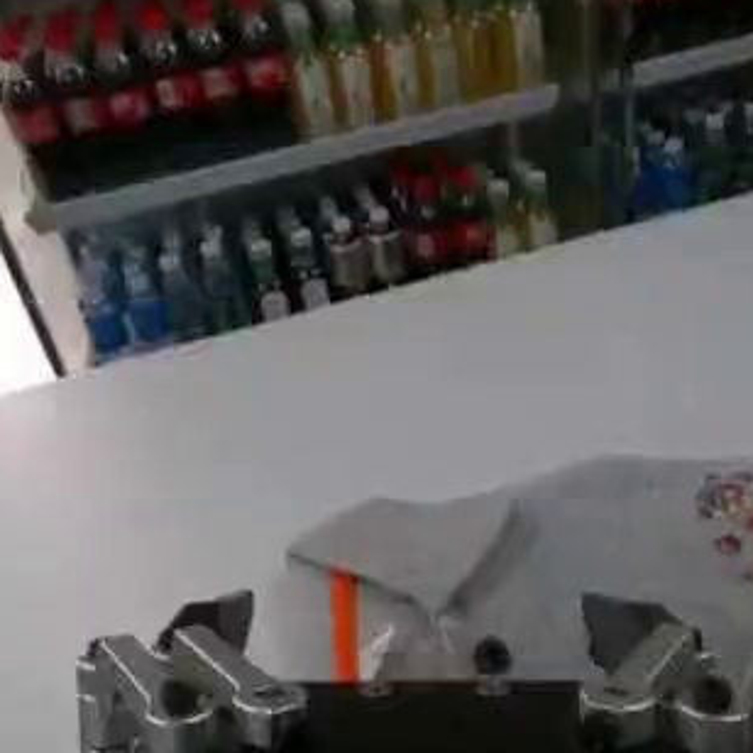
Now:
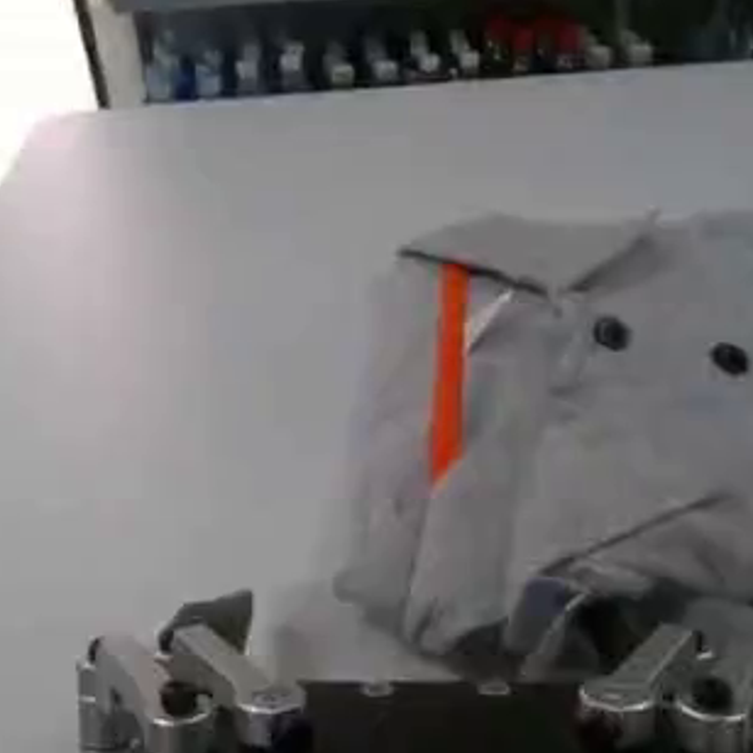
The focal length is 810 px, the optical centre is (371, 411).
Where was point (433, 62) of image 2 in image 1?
[345, 223]
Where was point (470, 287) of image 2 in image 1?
[357, 598]
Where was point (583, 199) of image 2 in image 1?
[471, 429]
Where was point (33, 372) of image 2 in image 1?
out of view
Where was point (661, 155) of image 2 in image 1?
[540, 361]
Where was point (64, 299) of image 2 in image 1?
out of view
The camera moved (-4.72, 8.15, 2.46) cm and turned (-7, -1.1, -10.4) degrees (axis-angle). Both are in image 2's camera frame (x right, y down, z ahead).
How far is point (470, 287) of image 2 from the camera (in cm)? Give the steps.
In image 1: (357, 598)
Lens distortion: small
With the camera's turn undone = (357, 598) rotated by (7, 1.1, 10.4) degrees = (349, 493)
Parallax in y = 493 - 287 = 206 px
Pixels from centre = 493 - 411 = 82 px
Depth = (focal length × move down - pixels from centre × move ahead) / parallax = (810 × 8.15 - 82 × 2.46) / 206 = (6601.5 - 201.72) / 206 = 6399.78 / 206 = 31.1 cm
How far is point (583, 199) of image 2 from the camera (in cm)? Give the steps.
In image 1: (471, 429)
Lens distortion: small
With the camera's turn undone = (471, 429) rotated by (7, 1.1, 10.4) degrees = (491, 350)
Parallax in y = 350 - 199 = 151 px
Pixels from centre = 350 - 411 = -61 px
Depth = (focal length × move down - pixels from centre × move ahead) / parallax = (810 × 8.15 - (-61) × 2.46) / 151 = (6601.5 - (-150.06)) / 151 = 6751.56 / 151 = 44.7 cm
